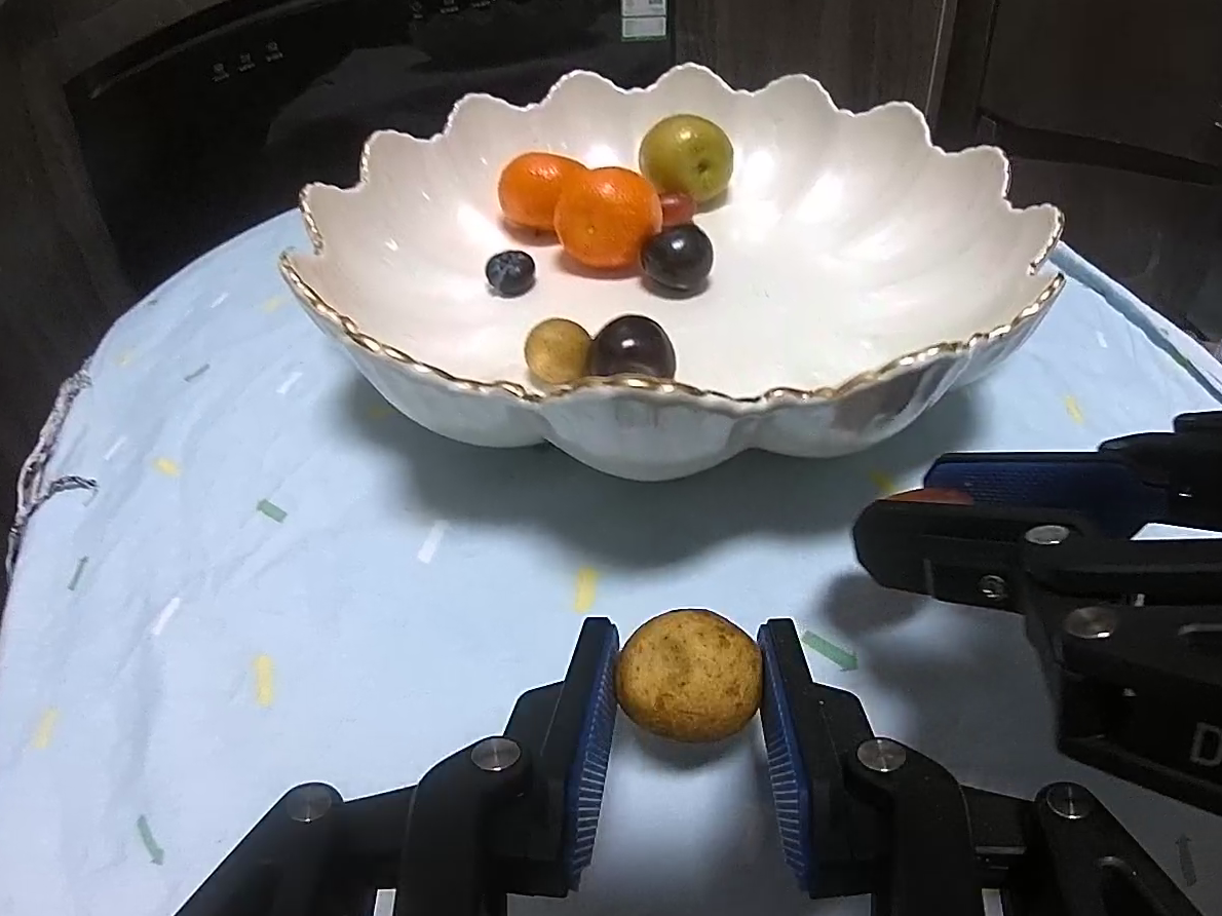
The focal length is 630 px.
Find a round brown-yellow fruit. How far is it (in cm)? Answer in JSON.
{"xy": [685, 675], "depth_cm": 10.5}
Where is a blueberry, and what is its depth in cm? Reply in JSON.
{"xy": [680, 253], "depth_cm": 23.6}
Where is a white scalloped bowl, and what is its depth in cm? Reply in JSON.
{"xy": [879, 271], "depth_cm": 25.9}
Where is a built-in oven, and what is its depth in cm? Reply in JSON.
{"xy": [240, 81], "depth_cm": 36.6}
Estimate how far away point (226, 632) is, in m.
0.146
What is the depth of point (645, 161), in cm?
28.2
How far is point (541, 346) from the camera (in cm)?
19.9
